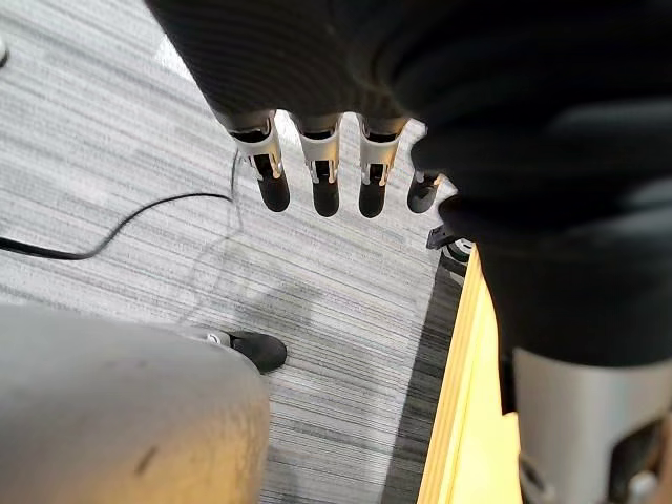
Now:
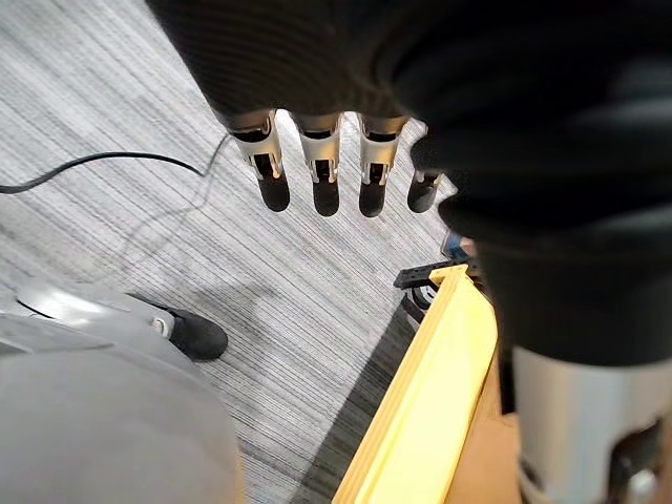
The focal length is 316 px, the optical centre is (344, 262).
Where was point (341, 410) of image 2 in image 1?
[411, 380]
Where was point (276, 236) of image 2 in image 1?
[299, 238]
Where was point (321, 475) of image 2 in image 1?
[410, 444]
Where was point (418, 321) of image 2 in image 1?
[462, 277]
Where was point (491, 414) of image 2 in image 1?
hidden
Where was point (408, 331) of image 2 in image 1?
[455, 288]
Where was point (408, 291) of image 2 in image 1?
[444, 249]
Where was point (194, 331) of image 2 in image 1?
[255, 347]
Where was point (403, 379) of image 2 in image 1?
[461, 338]
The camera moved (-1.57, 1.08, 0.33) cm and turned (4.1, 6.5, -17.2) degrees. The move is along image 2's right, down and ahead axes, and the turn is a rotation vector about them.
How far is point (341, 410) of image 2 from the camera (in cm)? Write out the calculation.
In image 1: (411, 380)
Lens distortion: small
Corrected for the turn = (411, 380) rotated by (-4.1, -6.5, 17.2) degrees = (335, 414)
Parallax in x = 335 - 341 = -6 px, too small to triangulate
Estimated depth ~ 65.6 cm
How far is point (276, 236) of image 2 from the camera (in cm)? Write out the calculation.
In image 1: (299, 238)
Lens distortion: small
Corrected for the turn = (299, 238) rotated by (-4.1, -6.5, 17.2) degrees = (268, 242)
Parallax in x = 268 - 276 = -8 px, too small to triangulate
Estimated depth ~ 63.3 cm
